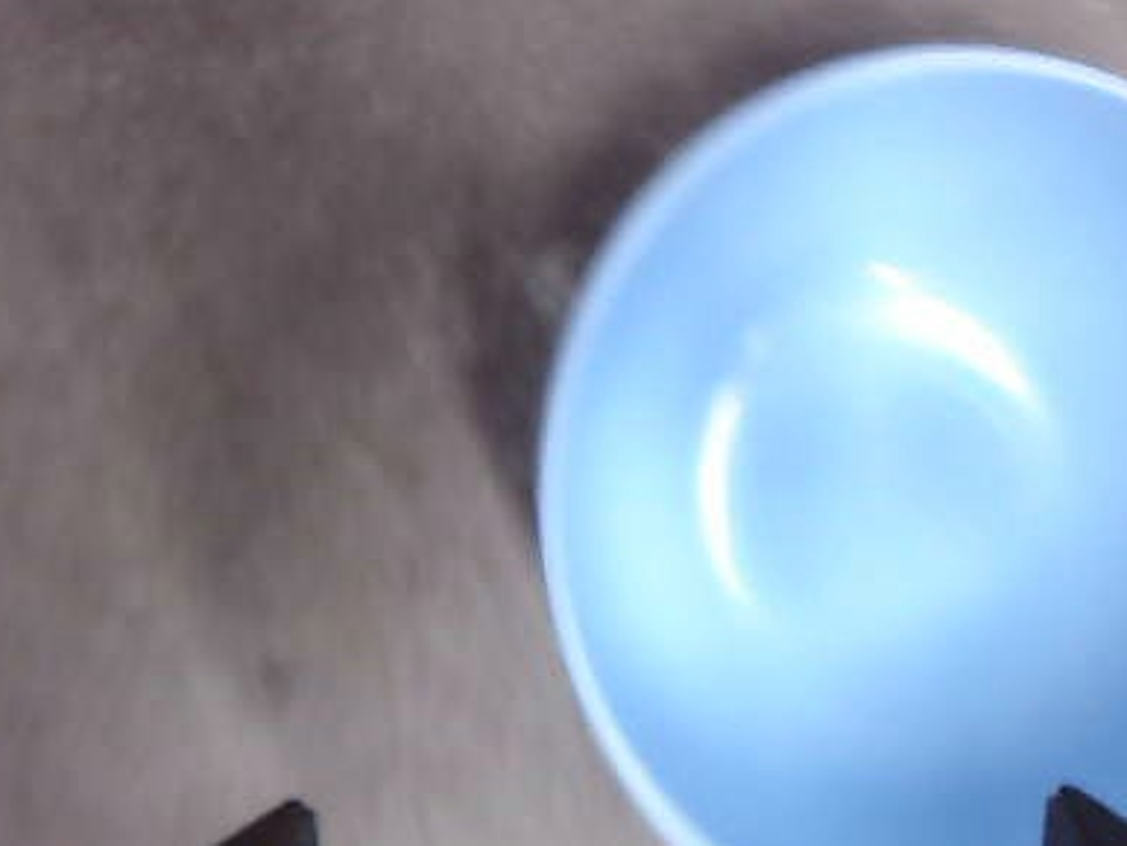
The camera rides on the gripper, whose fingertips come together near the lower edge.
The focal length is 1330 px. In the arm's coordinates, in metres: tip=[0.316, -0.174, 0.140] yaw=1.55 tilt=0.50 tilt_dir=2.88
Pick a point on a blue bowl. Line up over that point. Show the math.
Blue bowl: pixel (987, 452)
Where the gripper would land: (637, 780)
Gap right in the image ≈ 0.070 m
Gap up in the image ≈ 0.055 m
Image right, in the arm's axes = (cos(yaw), sin(yaw)) = (cos(1.55), sin(1.55)) = (0.021, 1.000)
Image up, in the arm's axes = (-sin(yaw), cos(yaw)) = (-1.000, 0.021)
Move = gap right × image right + gap up × image up = 0.070 × (0.021, 1.000) + 0.055 × (-1.000, 0.021) = (-0.054, 0.071) m
Goal = tip + move = (0.316, -0.174) + (-0.054, 0.071) = (0.262, -0.103) m
Length of the move = √((-0.054)² + 0.071²) = 0.089 m
Lined up already (within 0.02 m)? 0.089 ≥ 0.02, so no
